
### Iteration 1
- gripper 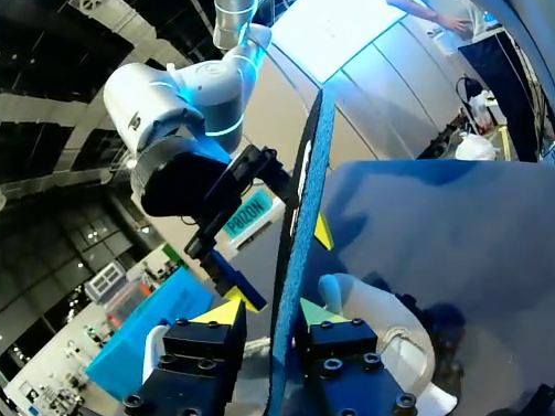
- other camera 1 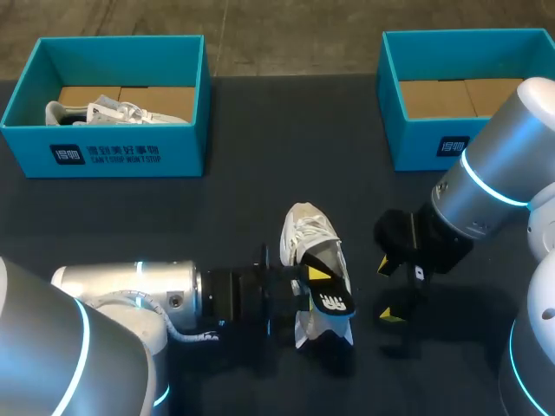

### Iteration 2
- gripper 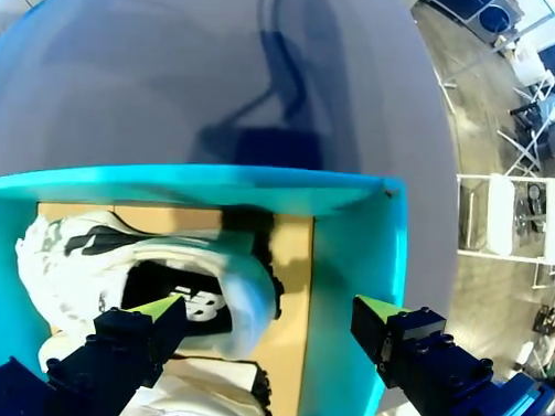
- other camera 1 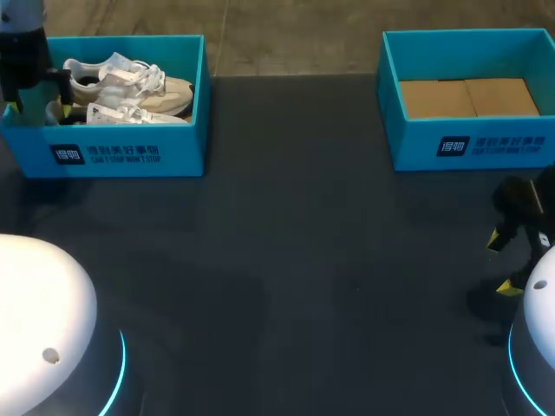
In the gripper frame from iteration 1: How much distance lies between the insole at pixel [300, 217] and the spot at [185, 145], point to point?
roughly 0.13m
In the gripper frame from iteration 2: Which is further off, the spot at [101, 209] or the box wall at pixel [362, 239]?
the spot at [101, 209]
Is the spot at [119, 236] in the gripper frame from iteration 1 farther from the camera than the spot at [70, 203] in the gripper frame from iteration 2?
yep
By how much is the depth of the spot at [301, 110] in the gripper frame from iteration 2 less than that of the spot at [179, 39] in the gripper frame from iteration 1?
3.68m
